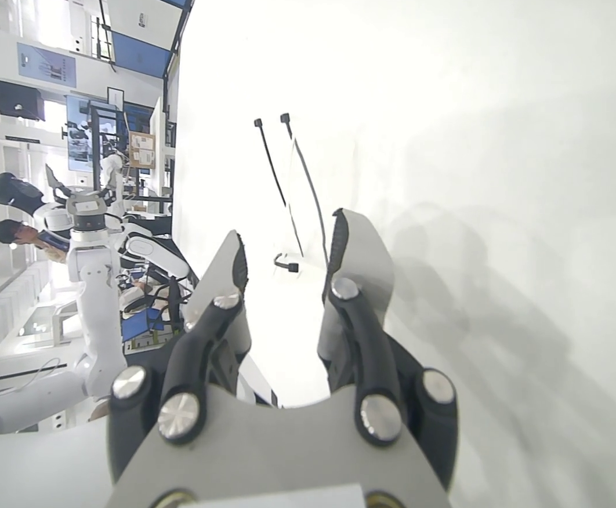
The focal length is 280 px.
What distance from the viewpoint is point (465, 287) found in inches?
4.27

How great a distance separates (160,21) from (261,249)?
4.656 metres

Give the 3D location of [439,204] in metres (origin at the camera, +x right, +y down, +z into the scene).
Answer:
(0.056, -0.022, 0.115)

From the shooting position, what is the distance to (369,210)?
14.7cm

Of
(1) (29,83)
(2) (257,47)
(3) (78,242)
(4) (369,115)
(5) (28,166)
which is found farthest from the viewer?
(5) (28,166)

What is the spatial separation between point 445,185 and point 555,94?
41 mm

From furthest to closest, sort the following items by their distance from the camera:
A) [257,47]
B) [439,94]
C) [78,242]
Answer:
[78,242]
[257,47]
[439,94]

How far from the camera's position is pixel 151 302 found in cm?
298.3

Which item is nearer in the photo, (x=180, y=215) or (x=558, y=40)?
(x=558, y=40)

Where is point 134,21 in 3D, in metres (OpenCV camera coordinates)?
(-2.315, -3.121, 3.111)

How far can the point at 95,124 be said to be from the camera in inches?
78.74

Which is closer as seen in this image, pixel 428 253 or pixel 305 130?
pixel 428 253

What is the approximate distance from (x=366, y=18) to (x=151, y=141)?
6.919ft

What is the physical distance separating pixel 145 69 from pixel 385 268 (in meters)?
6.013

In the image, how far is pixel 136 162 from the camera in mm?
1798

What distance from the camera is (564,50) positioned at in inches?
3.24

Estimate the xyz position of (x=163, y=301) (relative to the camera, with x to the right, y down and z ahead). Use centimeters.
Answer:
(-177.4, 57.7, 312.4)

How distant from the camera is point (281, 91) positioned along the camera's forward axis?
0.745ft

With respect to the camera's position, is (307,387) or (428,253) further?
(307,387)

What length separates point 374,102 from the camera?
14.2 centimetres

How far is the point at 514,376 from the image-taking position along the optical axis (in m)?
0.097

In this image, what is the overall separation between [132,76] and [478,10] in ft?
19.527

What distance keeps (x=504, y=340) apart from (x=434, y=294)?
0.089 ft
